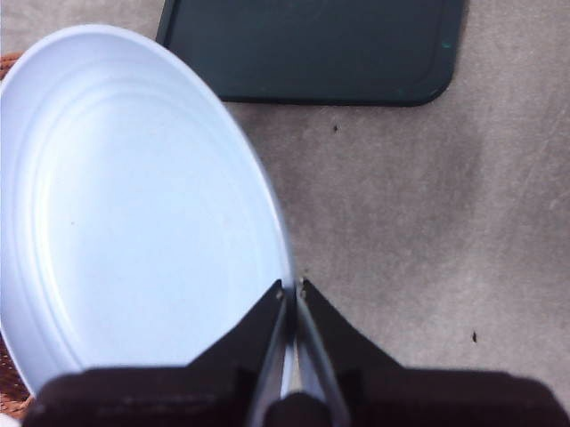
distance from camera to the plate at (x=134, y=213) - 20 cm
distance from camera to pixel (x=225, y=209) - 17 cm
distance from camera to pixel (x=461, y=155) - 26 cm
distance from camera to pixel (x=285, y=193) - 31 cm
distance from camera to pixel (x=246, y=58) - 34 cm
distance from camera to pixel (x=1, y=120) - 19 cm
